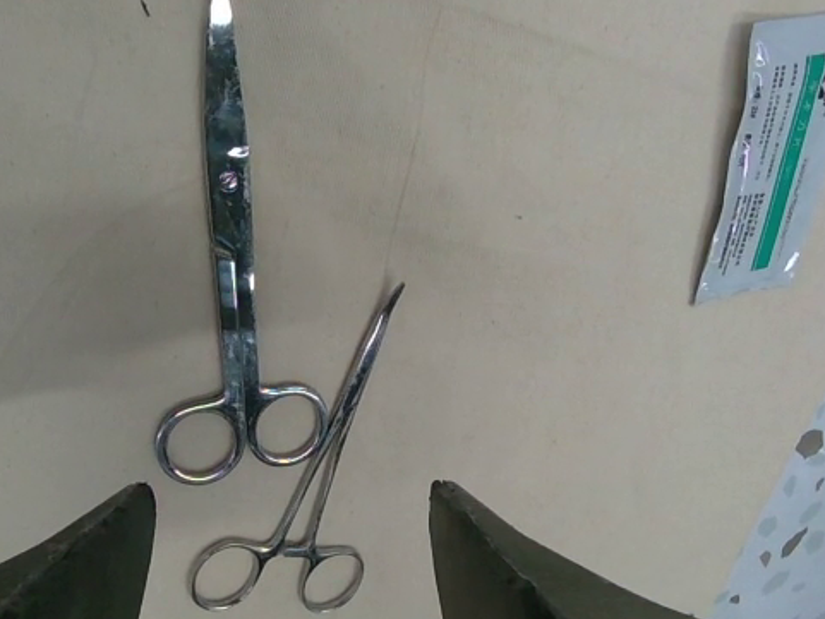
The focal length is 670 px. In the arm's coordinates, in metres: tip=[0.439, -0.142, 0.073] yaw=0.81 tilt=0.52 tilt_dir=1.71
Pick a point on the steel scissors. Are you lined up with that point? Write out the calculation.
Steel scissors: at (244, 398)
Where the gripper would land: (237, 388)
Error right in the image ≈ 0.002 m
Error up in the image ≈ -0.004 m
Image right, in the arm's axes = (cos(yaw), sin(yaw)) = (cos(0.81), sin(0.81)) = (0.689, 0.724)
Image up, in the arm's axes = (-sin(yaw), cos(yaw)) = (-0.724, 0.689)
Move = error right * image right + error up * image up = 0.002 * (0.689, 0.724) + (-0.004) * (-0.724, 0.689) = (0.004, -0.001) m
New position = tip + move = (0.439, -0.142) + (0.004, -0.001) = (0.443, -0.143) m
Length of the move = sqrt(0.004^2 + (-0.001)^2) = 0.004 m
Lined up (within 0.02 m)? 0.004 < 0.02, so yes
